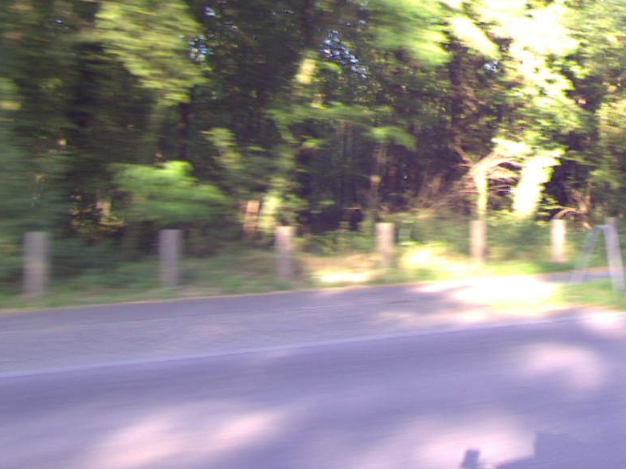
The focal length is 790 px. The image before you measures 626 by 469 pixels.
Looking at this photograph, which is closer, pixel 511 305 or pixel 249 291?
pixel 511 305

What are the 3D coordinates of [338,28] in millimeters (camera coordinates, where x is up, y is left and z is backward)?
(5596, -743, -22355)

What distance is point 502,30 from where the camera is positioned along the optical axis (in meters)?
13.0

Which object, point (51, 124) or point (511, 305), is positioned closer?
point (511, 305)

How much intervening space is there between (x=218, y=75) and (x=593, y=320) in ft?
50.6

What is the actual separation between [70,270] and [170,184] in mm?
1804

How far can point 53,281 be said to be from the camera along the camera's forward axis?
11577 mm

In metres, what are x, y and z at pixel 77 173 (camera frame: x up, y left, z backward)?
(1.05, 3.91, -14.57)

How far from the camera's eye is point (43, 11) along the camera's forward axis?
1171cm

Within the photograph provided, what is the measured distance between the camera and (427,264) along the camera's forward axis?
1259 centimetres

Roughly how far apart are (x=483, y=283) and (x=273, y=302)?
9.80 ft

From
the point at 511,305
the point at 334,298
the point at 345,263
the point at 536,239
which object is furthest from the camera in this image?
the point at 536,239

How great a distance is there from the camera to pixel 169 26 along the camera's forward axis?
11.1 meters

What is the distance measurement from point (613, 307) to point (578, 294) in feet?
2.41

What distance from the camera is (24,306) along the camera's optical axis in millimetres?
10301

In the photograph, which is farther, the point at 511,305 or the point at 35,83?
the point at 35,83

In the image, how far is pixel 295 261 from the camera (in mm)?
12441

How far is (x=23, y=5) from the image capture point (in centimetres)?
1258

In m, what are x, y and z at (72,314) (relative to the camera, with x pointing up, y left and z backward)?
(-0.79, 2.49, -9.26)

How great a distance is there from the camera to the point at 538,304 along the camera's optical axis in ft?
28.3

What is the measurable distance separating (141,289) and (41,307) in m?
1.38

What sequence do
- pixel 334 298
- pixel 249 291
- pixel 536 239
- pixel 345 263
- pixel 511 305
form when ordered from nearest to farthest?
pixel 511 305 < pixel 334 298 < pixel 249 291 < pixel 345 263 < pixel 536 239

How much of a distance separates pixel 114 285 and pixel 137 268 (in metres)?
0.65
